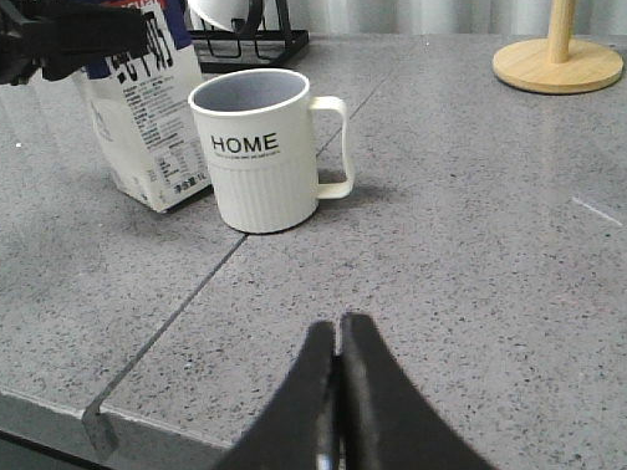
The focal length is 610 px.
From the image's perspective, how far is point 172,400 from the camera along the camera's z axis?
0.324 meters

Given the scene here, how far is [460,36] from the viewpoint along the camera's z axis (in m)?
0.749

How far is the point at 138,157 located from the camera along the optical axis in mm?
439

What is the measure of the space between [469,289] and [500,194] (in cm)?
11.0

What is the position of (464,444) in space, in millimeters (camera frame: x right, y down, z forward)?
(18, 25, 75)

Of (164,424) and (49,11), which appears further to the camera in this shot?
(49,11)

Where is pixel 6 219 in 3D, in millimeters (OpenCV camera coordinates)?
(-243, -13, 500)

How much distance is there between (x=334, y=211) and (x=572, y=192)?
17.4 cm

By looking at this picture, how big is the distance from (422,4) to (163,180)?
0.486 meters

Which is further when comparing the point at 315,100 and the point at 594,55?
the point at 594,55

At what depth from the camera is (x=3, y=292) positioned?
419mm

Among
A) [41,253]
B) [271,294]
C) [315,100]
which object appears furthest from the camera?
[41,253]

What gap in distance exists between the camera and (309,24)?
85.3 centimetres

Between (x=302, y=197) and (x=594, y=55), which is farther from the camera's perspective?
(x=594, y=55)

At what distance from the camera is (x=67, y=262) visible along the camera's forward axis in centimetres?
43.8

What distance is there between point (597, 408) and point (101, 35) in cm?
33.8

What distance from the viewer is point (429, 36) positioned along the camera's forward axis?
2.500ft

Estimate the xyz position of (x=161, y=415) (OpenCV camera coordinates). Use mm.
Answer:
(-76, 90, 317)

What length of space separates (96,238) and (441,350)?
0.270m

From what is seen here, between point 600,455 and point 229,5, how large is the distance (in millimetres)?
560

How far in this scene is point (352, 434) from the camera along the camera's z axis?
0.300ft

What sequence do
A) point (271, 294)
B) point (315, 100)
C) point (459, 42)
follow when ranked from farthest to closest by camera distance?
1. point (459, 42)
2. point (315, 100)
3. point (271, 294)

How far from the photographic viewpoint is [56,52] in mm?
350
